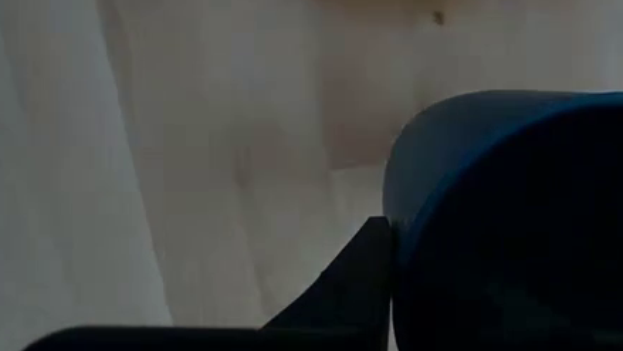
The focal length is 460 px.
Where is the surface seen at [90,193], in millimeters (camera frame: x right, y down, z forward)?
(-100, 8, 217)

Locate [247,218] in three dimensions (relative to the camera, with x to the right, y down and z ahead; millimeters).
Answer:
(-29, 19, 216)

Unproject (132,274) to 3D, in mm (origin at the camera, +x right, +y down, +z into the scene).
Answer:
(-82, 46, 223)

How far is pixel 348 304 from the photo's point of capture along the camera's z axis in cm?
6.4

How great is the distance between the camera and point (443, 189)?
3.30 inches

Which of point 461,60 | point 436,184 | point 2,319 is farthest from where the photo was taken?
point 2,319

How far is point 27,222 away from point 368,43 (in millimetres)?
175

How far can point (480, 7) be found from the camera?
0.637ft

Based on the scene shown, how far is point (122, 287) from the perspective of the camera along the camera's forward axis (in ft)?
0.735

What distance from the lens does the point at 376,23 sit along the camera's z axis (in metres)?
0.198

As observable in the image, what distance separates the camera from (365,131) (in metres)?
0.206

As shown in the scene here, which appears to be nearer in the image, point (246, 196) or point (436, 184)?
point (436, 184)

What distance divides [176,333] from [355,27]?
18.2 centimetres

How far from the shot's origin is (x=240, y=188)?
213mm

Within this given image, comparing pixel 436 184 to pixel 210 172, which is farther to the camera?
pixel 210 172

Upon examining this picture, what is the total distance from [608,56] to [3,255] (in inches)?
11.48

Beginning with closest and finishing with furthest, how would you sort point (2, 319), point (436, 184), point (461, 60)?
point (436, 184) → point (461, 60) → point (2, 319)

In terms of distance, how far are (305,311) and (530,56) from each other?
18.1 cm

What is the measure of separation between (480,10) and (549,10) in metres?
0.031

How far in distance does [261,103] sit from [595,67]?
152mm

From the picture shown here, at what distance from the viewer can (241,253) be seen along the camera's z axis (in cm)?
21.8

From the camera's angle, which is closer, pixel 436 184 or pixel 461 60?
pixel 436 184

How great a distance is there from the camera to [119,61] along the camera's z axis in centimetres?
20.6
